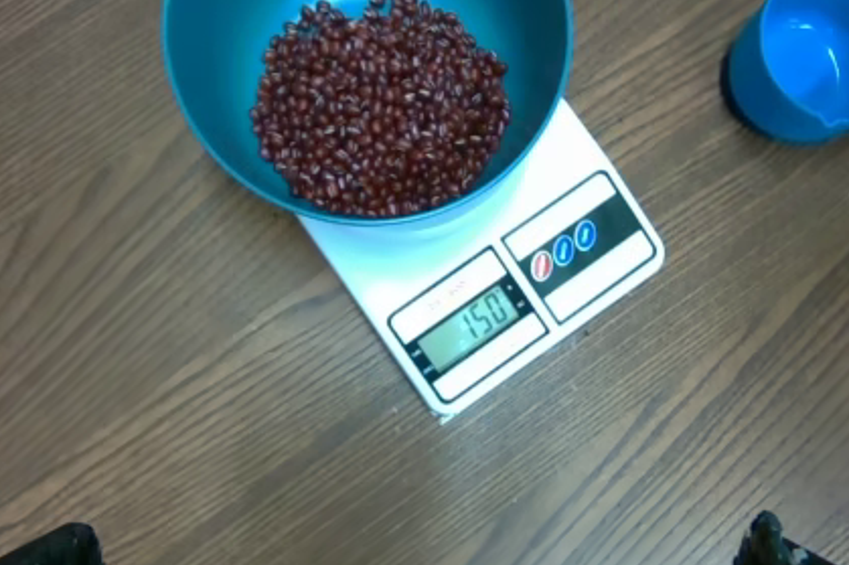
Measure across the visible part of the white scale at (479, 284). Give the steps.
Physical size ≈ 15.2 cm
Edges: (372, 322), (607, 160)
Size in the image = √((607 − 372)² + (322 − 160)²) = 285 px
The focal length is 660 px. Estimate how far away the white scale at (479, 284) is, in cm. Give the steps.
Distance from the camera = focal length × physical size / size in the image = 660 × 15.2 / 285 = 35.2 cm
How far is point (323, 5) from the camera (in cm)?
32.8
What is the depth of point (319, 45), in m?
0.322
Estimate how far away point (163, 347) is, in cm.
35.6
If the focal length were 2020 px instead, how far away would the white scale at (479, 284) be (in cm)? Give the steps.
Distance from the camera = focal length × physical size / size in the image = 2020 × 15.2 / 285 = 107.7 cm
